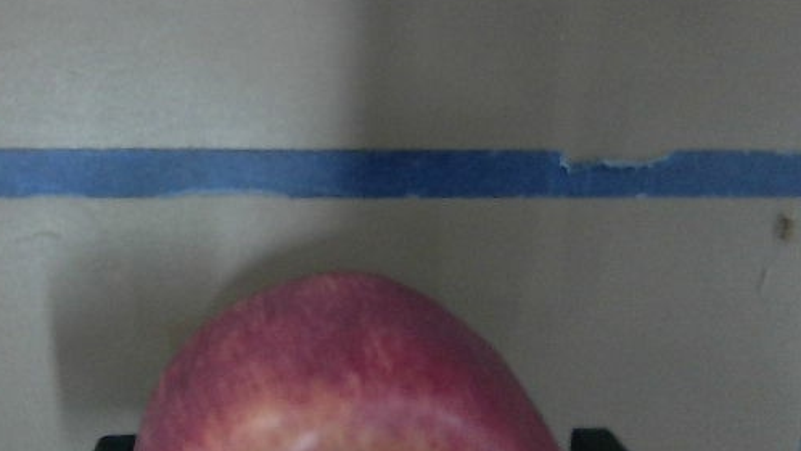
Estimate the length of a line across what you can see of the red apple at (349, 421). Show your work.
Physical size ≈ 7.3 cm
Edge pixels: (143, 421), (541, 421)
Size in the image = 541 − 143 = 398 px
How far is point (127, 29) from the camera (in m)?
0.145
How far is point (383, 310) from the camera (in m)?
0.137
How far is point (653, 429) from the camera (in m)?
0.164
